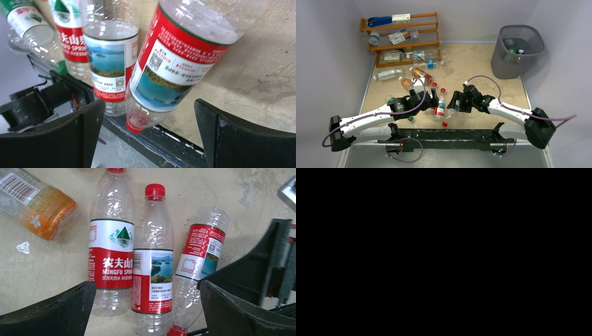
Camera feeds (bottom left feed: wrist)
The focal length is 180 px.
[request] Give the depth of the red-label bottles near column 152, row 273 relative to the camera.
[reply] The depth of the red-label bottles near column 152, row 273 is 9.7 inches.
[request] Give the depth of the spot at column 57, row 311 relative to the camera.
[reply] The depth of the spot at column 57, row 311 is 3.6 inches.
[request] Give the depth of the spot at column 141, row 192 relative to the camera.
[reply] The depth of the spot at column 141, row 192 is 12.3 inches.
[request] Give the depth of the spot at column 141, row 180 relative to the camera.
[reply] The depth of the spot at column 141, row 180 is 12.4 inches.
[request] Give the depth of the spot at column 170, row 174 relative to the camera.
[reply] The depth of the spot at column 170, row 174 is 13.0 inches.
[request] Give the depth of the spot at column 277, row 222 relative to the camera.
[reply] The depth of the spot at column 277, row 222 is 6.7 inches.
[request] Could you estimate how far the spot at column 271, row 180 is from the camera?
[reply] In this image, the depth of the spot at column 271, row 180 is roughly 16.2 inches.
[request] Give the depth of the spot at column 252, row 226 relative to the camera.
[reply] The estimated depth of the spot at column 252, row 226 from the camera is 15.2 inches.
